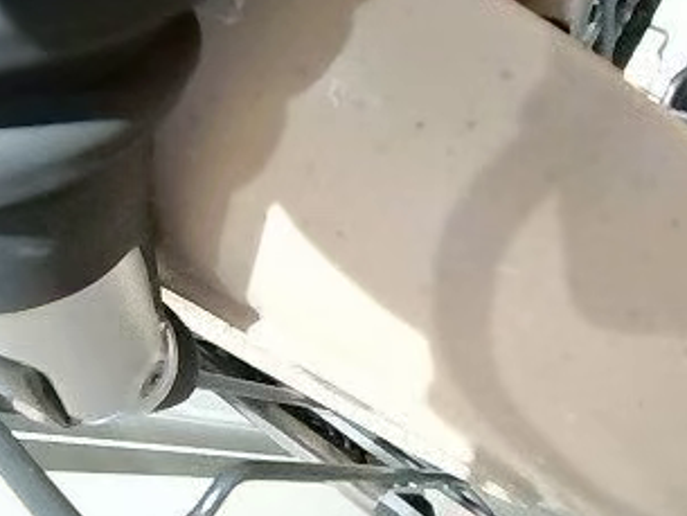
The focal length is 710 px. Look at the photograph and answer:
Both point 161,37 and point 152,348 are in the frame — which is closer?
point 161,37

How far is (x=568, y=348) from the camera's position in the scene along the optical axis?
0.285 feet

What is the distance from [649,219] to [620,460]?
0.038m

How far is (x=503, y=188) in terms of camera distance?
77 millimetres

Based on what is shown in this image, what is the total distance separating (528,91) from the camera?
0.238 ft

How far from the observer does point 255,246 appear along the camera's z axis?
0.083m

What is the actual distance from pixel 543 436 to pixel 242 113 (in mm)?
59

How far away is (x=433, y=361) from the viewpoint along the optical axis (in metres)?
0.091

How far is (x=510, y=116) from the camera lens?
0.074 m

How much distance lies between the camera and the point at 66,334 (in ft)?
0.264

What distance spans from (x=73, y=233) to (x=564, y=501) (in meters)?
0.083

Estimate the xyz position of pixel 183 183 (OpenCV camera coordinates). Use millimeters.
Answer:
(-18, -8, 80)

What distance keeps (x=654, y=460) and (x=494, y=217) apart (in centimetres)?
4.7

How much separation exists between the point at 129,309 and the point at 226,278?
0.040ft

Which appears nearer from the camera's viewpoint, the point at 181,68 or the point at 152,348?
the point at 181,68

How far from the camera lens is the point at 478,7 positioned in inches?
2.72

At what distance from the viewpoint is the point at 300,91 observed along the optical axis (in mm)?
73

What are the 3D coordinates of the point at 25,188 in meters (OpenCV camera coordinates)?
(-0.027, -0.006, 0.059)

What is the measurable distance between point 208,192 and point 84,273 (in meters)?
0.016

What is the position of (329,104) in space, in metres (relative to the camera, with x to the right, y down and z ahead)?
(-0.001, -0.016, 0.073)
